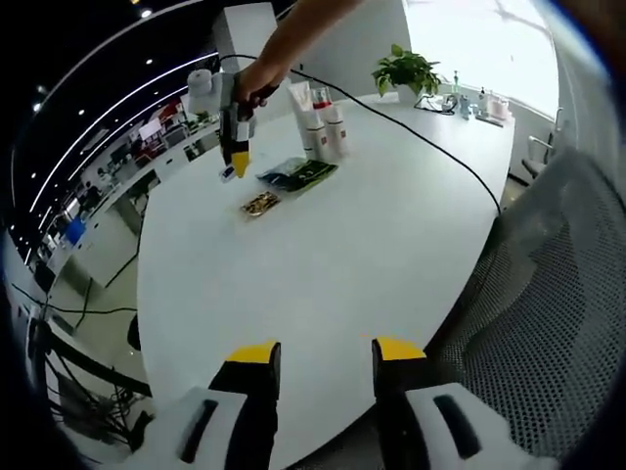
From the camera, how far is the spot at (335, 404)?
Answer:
0.134 meters
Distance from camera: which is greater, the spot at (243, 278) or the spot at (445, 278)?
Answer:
The spot at (243, 278)
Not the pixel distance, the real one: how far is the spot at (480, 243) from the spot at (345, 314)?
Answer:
0.195 meters
